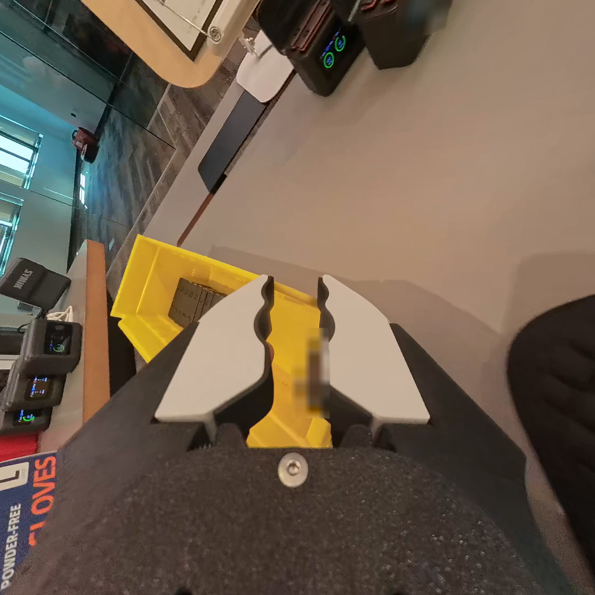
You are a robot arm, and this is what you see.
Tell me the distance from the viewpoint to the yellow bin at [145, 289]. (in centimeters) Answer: 32.1cm
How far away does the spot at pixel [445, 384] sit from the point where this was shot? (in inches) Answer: 2.8in
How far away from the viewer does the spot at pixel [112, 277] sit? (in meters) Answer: 2.865m
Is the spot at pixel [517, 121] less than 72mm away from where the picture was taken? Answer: no
